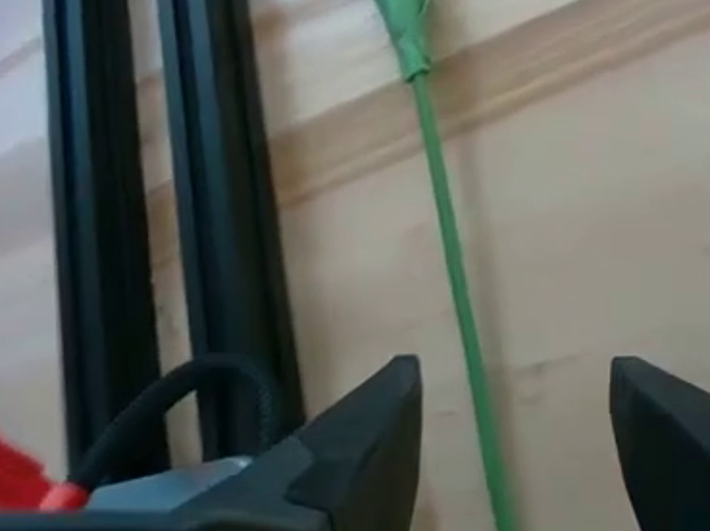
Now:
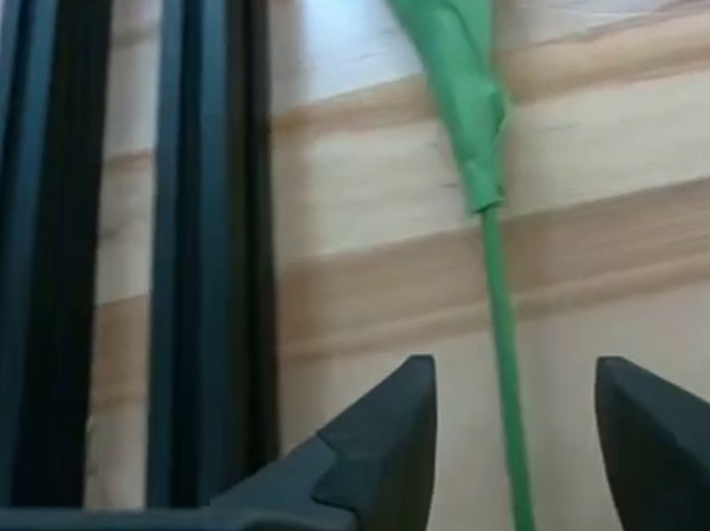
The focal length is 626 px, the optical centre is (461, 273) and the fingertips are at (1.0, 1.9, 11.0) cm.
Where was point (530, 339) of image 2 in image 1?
[464, 151]
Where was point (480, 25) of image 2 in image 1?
out of view
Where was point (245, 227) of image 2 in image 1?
[239, 109]
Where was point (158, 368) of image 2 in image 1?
[186, 238]
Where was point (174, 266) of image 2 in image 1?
[187, 158]
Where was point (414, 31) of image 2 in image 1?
out of view
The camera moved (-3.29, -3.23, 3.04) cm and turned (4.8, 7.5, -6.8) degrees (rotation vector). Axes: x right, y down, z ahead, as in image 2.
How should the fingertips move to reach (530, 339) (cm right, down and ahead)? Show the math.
Match in image 1: (464, 151)
Lens distortion: small
With the camera's turn undone = (464, 151) rotated by (-4.8, -7.5, 6.8) degrees = (394, 200)
Shift in y = 200 − 339 = -139 px
Pixels from centre = 200 − 273 = -73 px
Depth = (focal length × move down − pixels from centre × move ahead) / shift = (626 × (-3.23) − (-73) × 3.04) / (-139) = (-2021.98 − (-221.92)) / (-139) = -1800.06 / (-139) = 13.0 cm
Right of the camera = (x − centre x) × depth / focal length = (530 − 461) × 13.0 / 626 = 1.4 cm
Down from the camera = (y − centre y) × depth / focal length = (339 − 273) × 13.0 / 626 = 1.4 cm
From the fingertips = (right, down, depth) − fingertips = (1.4, 1.4, 13.0) − (1.0, 1.9, 11.0) = (0.4, -0.5, 2.0) cm
Between the fingers? no
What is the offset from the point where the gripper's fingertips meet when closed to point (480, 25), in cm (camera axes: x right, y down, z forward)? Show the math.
Match in image 1: out of view, so can't triangulate
Depth by eye ≈ 14.5 cm
Right of the camera = (x − centre x) × depth / focal length = (480 − 461) × 14.5 / 626 = 0.4 cm
Down from the camera = (y − centre y) × depth / focal length = (25 − 273) × 14.5 / 626 = -5.7 cm
From the fingertips = (right, down, depth) − fingertips = (0.4, -5.7, 14.5) − (1.0, 1.9, 11.0) = (-0.6, -7.6, 3.5) cm
Between the fingers? no
